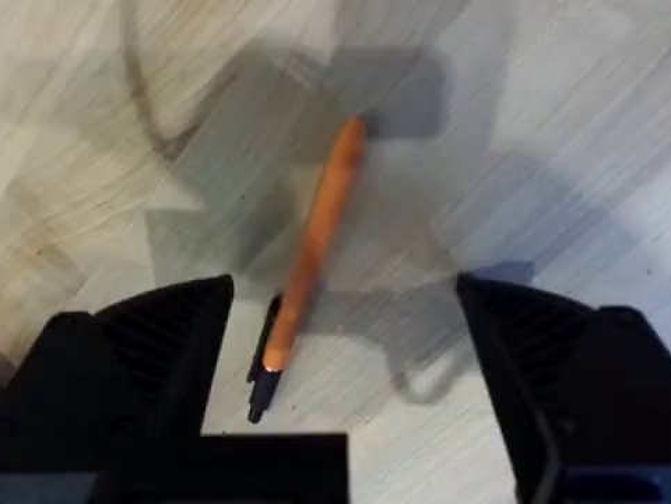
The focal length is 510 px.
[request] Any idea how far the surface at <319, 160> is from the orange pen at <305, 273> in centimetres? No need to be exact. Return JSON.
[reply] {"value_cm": 5}
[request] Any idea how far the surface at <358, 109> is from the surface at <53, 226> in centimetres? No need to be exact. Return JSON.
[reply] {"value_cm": 13}
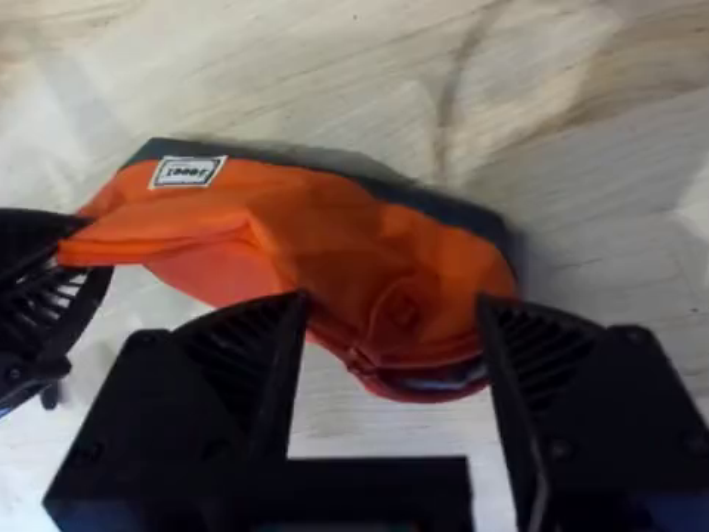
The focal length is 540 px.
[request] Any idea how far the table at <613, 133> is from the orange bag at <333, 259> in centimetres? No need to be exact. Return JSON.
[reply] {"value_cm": 13}
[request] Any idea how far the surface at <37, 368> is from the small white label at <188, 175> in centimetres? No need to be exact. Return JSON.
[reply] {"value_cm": 10}
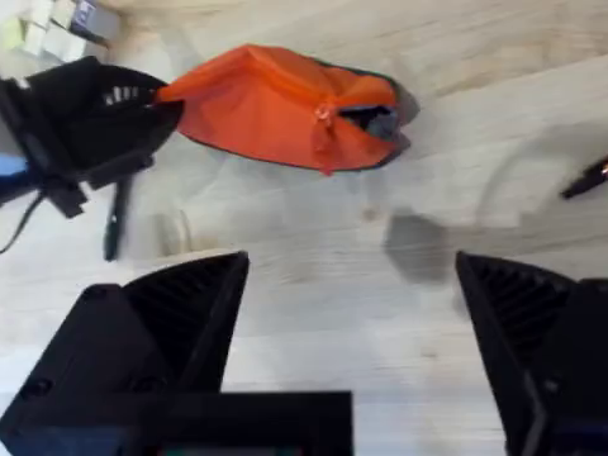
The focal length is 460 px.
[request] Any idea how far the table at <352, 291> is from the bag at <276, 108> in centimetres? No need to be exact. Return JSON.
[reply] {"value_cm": 17}
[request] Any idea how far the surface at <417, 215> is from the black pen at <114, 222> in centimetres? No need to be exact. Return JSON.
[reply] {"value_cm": 34}
